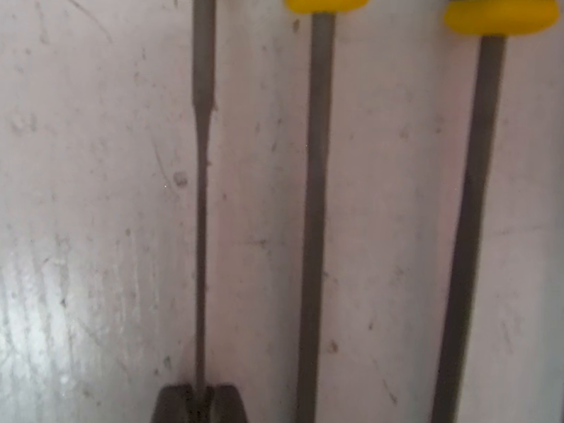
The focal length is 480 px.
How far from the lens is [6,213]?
3.52 inches

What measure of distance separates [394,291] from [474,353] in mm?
22

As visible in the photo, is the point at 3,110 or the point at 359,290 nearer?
the point at 3,110

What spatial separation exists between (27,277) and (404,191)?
0.256ft

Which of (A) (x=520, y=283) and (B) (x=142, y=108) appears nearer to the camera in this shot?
(B) (x=142, y=108)

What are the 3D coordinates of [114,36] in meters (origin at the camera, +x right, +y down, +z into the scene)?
(-0.032, -0.031, 0.084)

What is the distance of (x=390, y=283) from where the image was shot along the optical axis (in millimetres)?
105

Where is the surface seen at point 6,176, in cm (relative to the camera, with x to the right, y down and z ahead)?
(-5.5, -0.6, 8.8)

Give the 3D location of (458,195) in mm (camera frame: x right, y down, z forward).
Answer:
(34, -4, 102)

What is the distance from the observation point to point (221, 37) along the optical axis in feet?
0.284

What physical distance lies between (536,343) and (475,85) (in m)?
0.054

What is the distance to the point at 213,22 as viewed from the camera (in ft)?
0.268

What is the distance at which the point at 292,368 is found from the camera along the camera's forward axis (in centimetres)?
10.7

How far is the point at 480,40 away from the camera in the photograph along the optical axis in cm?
8.8

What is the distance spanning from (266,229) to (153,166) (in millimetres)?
26

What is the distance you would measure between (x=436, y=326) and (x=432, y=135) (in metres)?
0.037

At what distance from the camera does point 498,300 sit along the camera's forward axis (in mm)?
109

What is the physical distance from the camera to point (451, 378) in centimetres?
11.0

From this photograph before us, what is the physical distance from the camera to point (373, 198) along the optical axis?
0.099 meters

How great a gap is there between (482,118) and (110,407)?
0.092 m
